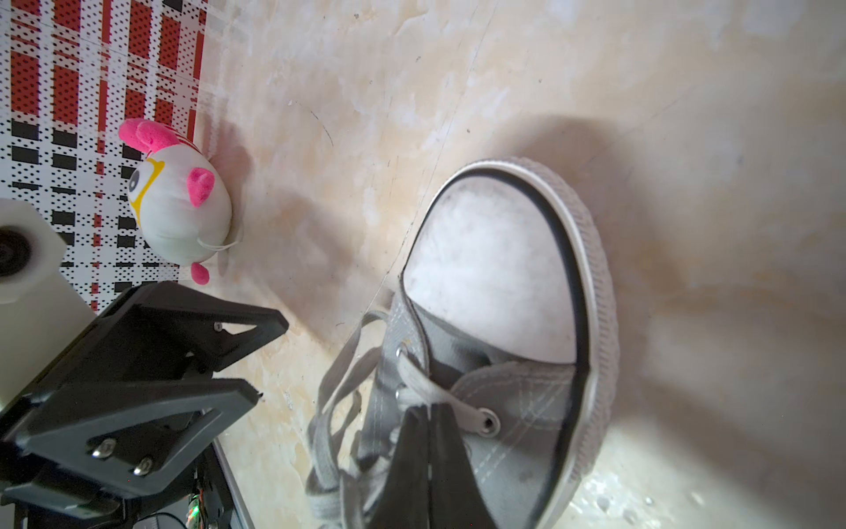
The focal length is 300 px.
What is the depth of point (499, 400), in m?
0.10
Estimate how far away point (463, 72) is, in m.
0.15
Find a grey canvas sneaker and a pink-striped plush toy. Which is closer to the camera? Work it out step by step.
Grey canvas sneaker: at (500, 342), depth: about 9.5 cm
Pink-striped plush toy: at (177, 195), depth: about 29.9 cm
Compare the depths: 9.5 < 29.9
Answer: grey canvas sneaker
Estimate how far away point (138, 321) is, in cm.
16.9
